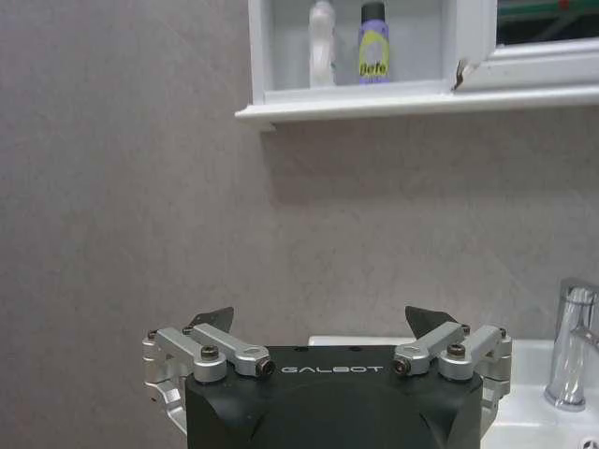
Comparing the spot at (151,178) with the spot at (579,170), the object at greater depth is the spot at (151,178).
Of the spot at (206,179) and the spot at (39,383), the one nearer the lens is the spot at (206,179).
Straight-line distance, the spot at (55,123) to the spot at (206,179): 31.5 cm.
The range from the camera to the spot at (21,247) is 72.7 cm.
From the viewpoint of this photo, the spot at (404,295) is 63.1 cm away.
